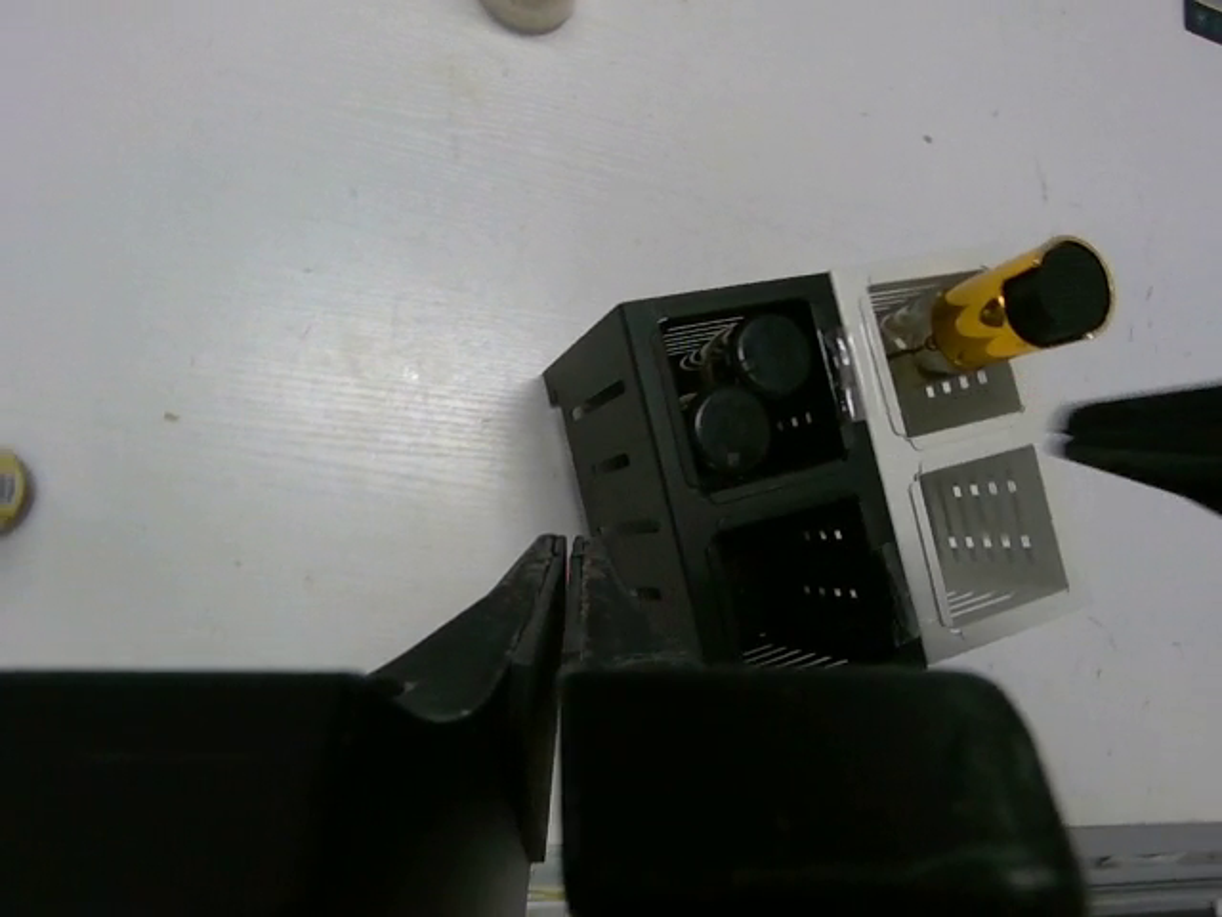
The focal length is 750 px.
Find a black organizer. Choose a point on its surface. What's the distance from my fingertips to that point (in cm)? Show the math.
Where the fingertips would meet: pixel (569, 550), depth ≈ 14.9 cm
Black organizer: pixel (757, 549), depth ≈ 41.7 cm
Forward = object depth − fingertip depth = 41.7 − 14.9 = 26.8 cm
Right of the fingertips ≈ 9.5 cm
Down from the fingertips ≈ 3.0 cm
Distance = √(forward² + right² + down²) = √(26.8² + 9.5² + 3.0²) = 28.6 cm
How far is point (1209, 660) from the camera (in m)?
0.576
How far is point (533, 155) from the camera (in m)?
0.445
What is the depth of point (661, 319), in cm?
31.4
